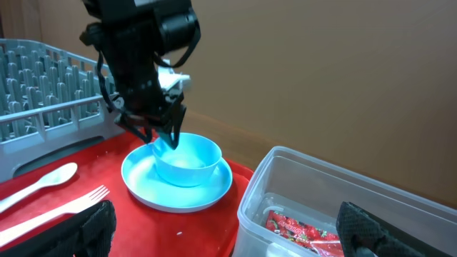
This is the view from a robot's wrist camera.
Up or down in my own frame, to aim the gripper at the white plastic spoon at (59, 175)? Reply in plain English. In the gripper frame, pointing straight at the white plastic spoon at (59, 175) requires the gripper to move down.
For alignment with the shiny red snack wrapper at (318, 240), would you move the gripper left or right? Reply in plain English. Relative to the gripper, the shiny red snack wrapper at (318, 240) is on the right.
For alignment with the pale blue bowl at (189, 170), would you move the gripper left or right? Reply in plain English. Relative to the gripper, the pale blue bowl at (189, 170) is on the left.
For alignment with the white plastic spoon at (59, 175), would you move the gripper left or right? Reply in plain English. Relative to the gripper, the white plastic spoon at (59, 175) is on the left.
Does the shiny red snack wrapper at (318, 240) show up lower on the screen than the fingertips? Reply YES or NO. YES.
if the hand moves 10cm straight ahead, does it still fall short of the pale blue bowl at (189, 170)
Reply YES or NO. YES
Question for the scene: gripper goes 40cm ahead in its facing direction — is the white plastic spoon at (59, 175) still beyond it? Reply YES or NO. NO
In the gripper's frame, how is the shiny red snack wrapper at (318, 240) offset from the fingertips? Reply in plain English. The TCP reaches the shiny red snack wrapper at (318, 240) after a tool-frame translation of 12.6cm right, 20.3cm down and 15.4cm forward.
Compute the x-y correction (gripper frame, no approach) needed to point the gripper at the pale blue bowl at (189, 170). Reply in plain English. The in-plane displacement from the gripper axis to the pale blue bowl at (189, 170) amounts to 5.7cm left and 13.2cm down.
